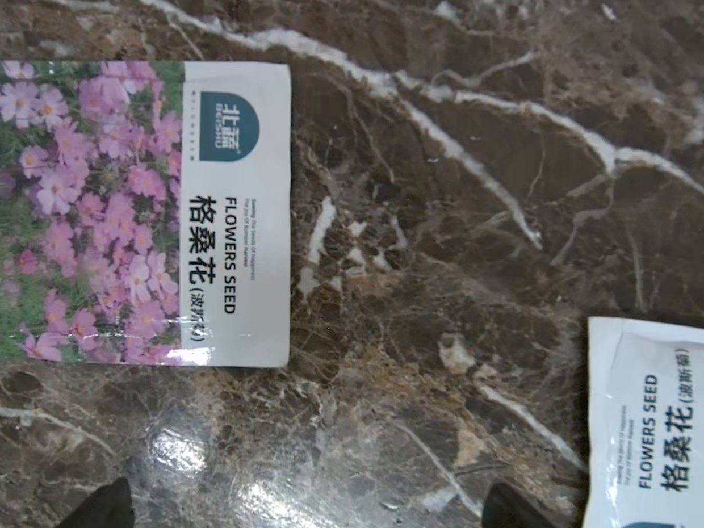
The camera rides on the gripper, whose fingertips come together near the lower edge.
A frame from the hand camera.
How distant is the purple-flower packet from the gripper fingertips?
Approx. 138 mm.
